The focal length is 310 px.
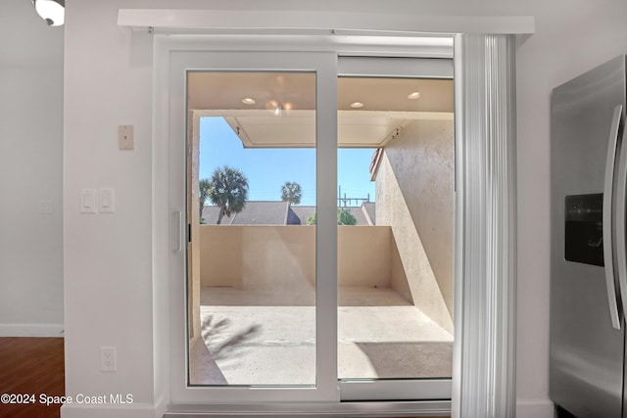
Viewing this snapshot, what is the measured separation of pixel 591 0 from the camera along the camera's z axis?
163 centimetres

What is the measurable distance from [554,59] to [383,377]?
6.54 feet

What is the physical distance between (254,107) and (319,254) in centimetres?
93

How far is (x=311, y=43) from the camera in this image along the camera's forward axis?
172 centimetres

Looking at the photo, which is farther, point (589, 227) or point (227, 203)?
point (227, 203)

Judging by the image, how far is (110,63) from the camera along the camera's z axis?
1622 millimetres

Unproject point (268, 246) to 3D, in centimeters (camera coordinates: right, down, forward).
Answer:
(-26, 22, 180)

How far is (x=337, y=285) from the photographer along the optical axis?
1.77 metres

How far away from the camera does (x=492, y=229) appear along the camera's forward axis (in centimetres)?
152

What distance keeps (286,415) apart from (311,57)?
2.00 m

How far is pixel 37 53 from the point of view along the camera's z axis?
261 centimetres

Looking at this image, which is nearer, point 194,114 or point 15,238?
point 194,114

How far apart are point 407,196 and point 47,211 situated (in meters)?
2.96

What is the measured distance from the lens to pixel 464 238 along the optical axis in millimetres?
1544

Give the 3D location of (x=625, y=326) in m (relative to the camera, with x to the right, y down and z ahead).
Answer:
(1.21, 0.45, 1.19)

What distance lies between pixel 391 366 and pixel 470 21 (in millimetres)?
1915

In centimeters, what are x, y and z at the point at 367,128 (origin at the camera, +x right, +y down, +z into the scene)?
(33, -48, 185)

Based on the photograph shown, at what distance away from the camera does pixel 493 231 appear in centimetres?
152

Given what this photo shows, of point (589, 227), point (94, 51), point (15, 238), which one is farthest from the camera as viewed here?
point (15, 238)

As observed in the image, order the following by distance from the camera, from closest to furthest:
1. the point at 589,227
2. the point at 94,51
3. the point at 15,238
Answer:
the point at 589,227
the point at 94,51
the point at 15,238

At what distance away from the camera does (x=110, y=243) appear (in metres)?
1.63

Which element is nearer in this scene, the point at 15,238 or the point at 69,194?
the point at 69,194

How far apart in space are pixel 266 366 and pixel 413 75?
1.90 metres
